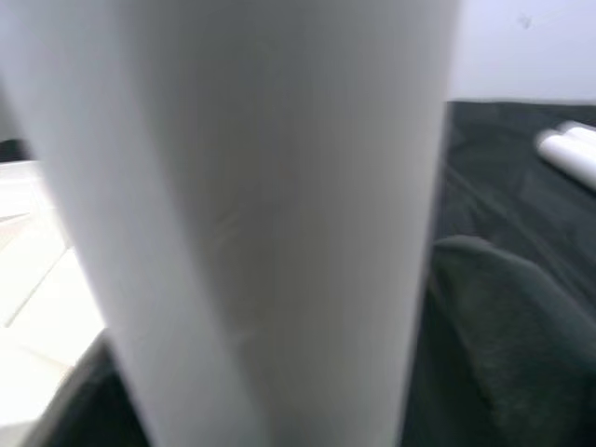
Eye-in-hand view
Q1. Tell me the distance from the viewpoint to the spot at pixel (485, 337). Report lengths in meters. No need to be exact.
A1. 0.06 m.

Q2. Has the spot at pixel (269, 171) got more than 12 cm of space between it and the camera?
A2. No.

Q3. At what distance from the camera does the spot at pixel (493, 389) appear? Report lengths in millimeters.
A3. 62 mm.

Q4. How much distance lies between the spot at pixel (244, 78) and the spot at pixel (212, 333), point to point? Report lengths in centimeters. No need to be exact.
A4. 4 cm.

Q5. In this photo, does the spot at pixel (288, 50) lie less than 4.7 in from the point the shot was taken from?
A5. Yes.

